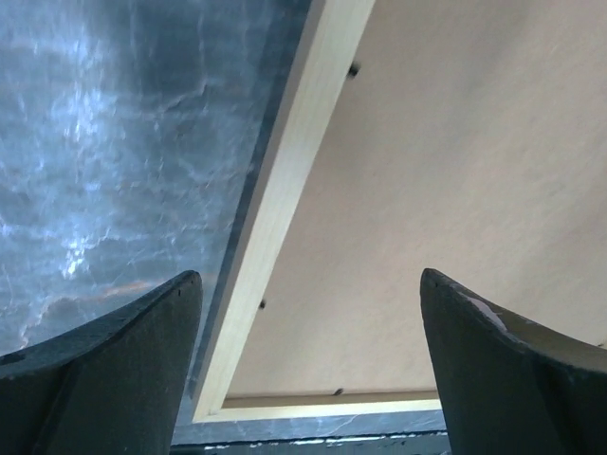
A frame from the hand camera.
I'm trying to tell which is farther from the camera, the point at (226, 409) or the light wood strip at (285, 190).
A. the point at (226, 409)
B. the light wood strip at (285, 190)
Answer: A
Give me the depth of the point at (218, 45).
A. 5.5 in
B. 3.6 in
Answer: A
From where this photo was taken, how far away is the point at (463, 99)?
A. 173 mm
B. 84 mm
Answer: A
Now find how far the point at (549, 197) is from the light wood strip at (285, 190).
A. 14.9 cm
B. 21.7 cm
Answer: A
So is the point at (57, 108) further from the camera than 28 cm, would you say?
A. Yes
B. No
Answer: B
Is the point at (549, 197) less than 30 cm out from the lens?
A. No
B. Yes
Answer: B
